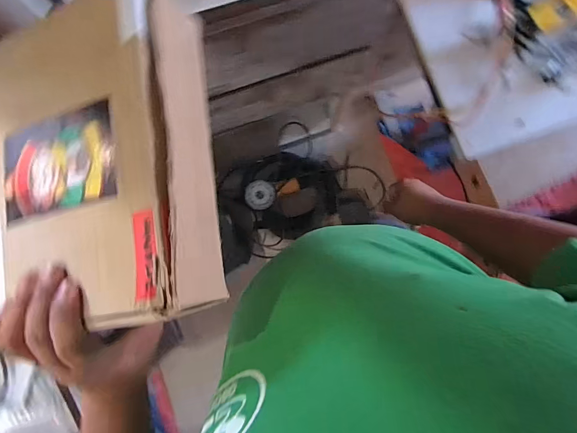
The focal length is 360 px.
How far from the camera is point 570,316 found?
7.06 inches

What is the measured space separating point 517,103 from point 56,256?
77.0 cm

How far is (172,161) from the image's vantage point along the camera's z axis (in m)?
0.27

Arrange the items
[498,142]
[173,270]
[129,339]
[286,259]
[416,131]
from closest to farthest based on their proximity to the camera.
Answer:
1. [173,270]
2. [129,339]
3. [286,259]
4. [498,142]
5. [416,131]

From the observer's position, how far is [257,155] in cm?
139.2

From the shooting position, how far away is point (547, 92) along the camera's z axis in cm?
65.9

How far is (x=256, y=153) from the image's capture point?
1.39 meters

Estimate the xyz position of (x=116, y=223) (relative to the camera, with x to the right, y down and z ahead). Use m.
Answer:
(-0.125, 0.005, 0.277)

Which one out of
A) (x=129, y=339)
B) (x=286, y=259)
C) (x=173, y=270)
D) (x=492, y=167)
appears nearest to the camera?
(x=173, y=270)

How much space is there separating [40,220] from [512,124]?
759 millimetres

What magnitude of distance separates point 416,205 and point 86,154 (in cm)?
44.0

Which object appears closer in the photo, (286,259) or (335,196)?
(286,259)

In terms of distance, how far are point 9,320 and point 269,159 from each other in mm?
1161

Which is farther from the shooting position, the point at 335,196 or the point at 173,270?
the point at 335,196

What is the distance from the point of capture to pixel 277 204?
4.647 feet

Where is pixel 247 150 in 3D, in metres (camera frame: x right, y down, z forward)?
(-0.148, -0.248, 1.378)

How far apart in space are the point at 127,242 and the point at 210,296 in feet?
0.24

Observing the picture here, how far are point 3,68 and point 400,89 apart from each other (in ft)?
4.39

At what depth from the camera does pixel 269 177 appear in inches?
56.24

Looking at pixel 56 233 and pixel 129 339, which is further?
pixel 129 339

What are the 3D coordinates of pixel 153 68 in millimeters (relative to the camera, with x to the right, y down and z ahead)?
(-99, -110, 278)

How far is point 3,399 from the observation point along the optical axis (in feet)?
2.24

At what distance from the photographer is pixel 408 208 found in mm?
560
